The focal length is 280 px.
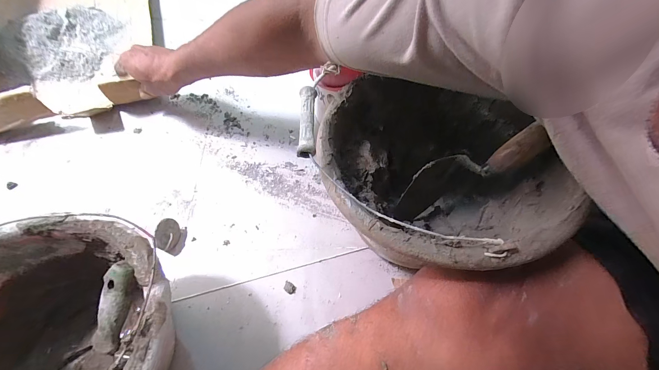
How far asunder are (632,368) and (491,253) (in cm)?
18.1

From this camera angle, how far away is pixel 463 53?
7.81 inches

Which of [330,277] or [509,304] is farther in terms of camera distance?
[330,277]

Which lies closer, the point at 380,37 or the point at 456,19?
the point at 456,19

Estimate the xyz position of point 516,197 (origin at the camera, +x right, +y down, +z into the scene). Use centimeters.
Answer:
(22.8, 1.6, 33.8)

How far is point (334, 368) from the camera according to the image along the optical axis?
0.27m

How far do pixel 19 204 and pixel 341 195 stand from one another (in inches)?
21.03

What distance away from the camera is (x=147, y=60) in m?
0.42

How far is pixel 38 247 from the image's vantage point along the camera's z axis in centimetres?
28.3

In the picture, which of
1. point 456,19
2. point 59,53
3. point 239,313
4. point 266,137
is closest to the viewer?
point 456,19

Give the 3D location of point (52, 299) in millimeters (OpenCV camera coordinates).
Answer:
(-332, 137, 332)

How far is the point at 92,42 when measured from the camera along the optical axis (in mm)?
622

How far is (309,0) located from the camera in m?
0.27

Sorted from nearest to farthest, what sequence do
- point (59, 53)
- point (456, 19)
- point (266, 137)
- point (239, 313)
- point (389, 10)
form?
point (456, 19) < point (389, 10) < point (239, 313) < point (266, 137) < point (59, 53)

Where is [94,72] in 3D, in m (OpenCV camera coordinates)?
(-0.486, -0.234, 0.572)

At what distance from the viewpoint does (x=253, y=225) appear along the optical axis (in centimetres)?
44.6

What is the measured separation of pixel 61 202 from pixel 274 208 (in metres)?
0.34

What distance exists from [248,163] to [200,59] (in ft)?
0.60

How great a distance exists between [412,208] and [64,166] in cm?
59.8

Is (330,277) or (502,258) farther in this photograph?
(330,277)

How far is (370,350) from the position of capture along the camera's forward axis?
27.6 centimetres

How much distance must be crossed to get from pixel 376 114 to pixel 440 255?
0.21 m

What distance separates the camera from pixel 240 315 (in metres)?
0.38
